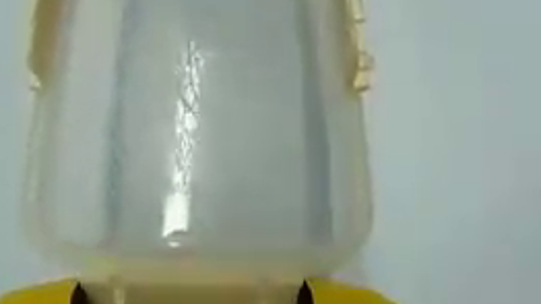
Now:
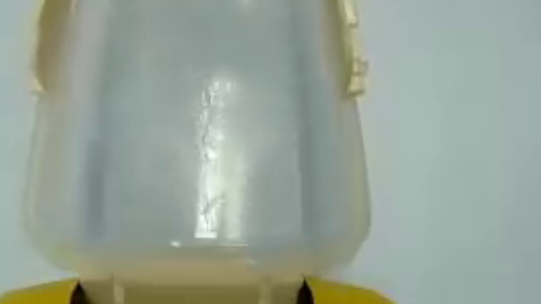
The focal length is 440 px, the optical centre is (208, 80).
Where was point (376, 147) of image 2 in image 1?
out of view
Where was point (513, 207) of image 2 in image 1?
out of view
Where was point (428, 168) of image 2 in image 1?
out of view
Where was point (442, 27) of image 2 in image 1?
out of view
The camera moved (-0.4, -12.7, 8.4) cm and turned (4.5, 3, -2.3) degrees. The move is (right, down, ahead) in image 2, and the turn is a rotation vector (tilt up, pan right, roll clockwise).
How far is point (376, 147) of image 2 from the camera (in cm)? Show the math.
In image 1: out of view, so can't triangulate
Depth ~ 20.5 cm
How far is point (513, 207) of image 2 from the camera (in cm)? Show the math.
In image 1: out of view, so can't triangulate
Depth ~ 18.3 cm
